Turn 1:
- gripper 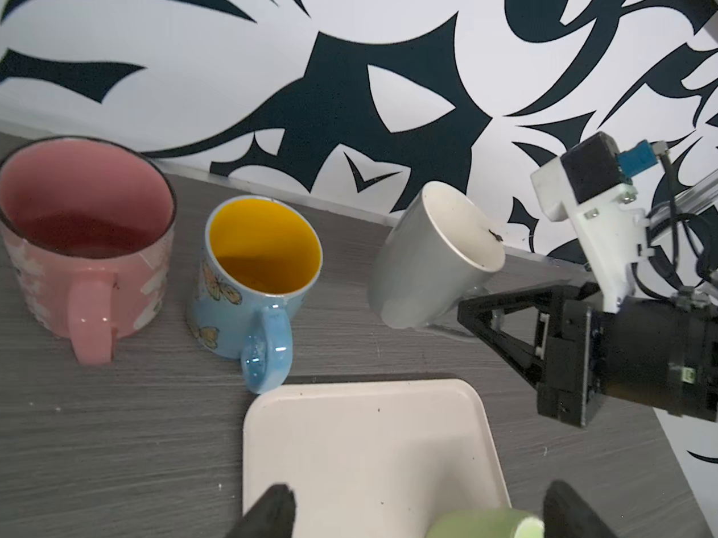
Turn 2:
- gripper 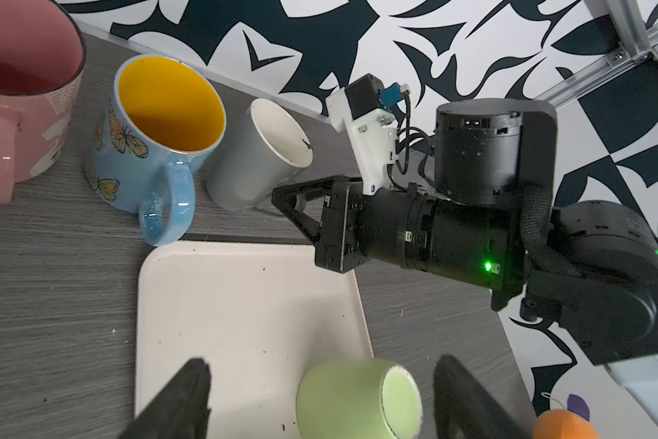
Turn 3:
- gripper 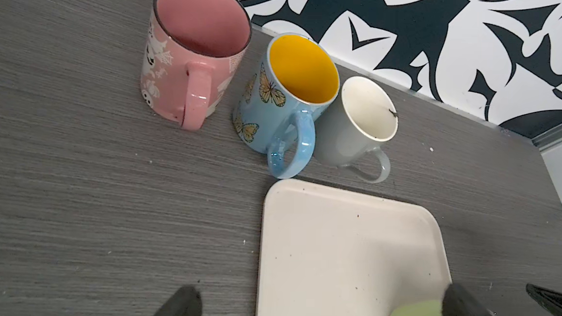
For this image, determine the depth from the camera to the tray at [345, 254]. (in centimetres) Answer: 38.4 cm.
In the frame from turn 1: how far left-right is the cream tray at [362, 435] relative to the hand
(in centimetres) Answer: Left 4.7 cm.
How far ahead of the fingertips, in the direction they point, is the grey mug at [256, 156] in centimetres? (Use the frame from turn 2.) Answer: 23.0 cm.
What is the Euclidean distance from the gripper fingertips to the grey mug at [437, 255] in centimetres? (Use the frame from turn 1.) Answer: 17.4 cm.
